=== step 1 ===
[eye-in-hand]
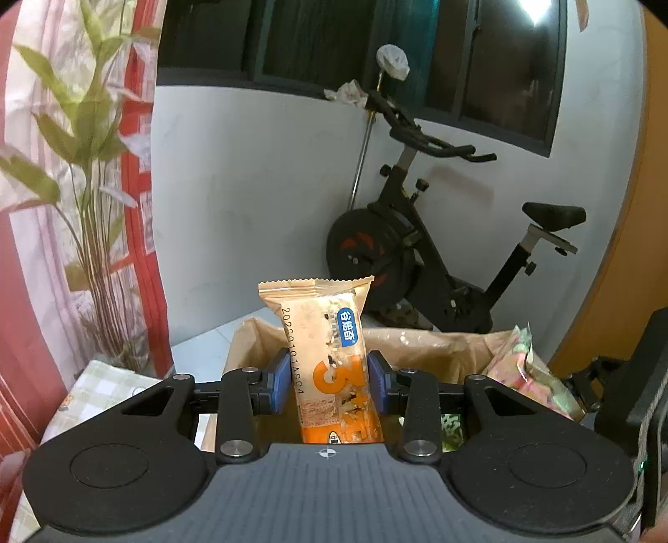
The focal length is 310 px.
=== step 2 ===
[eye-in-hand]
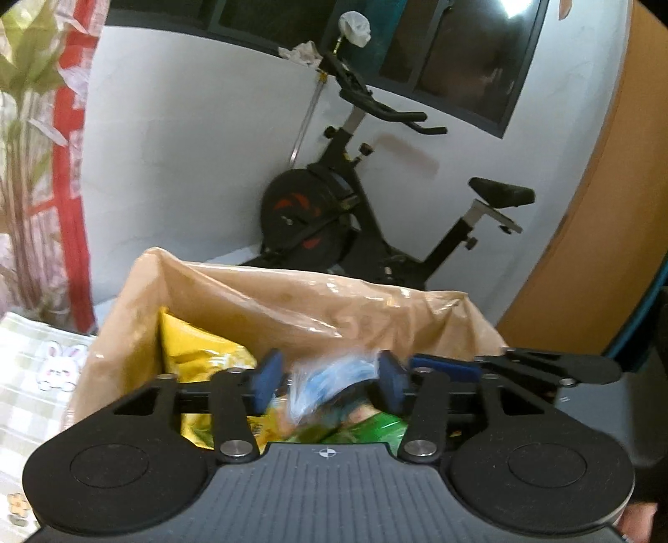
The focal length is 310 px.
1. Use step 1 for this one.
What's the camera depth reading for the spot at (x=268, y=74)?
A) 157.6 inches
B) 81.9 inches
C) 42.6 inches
C)
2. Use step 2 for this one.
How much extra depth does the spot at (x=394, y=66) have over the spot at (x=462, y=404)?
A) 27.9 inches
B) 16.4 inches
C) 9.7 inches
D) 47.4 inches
D)
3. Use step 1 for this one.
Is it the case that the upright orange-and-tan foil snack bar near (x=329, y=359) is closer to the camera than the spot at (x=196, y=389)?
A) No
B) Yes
A)
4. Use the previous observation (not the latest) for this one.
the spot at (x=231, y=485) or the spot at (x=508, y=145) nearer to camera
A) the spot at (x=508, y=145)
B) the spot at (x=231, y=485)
B)
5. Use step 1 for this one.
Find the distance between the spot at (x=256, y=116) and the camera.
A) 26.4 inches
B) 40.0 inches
B)
